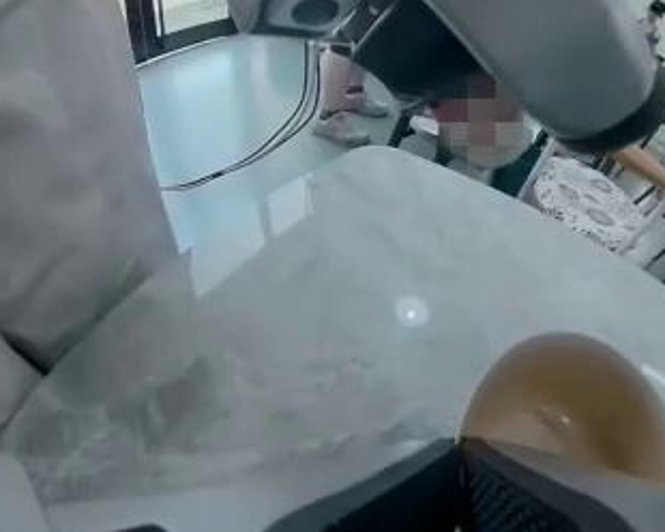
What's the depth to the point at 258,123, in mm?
1731
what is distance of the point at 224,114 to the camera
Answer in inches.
70.3
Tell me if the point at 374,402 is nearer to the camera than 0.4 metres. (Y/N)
Y
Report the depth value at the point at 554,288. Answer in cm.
21.1
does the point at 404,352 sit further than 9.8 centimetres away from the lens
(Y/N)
Y
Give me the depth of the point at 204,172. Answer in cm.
148.9
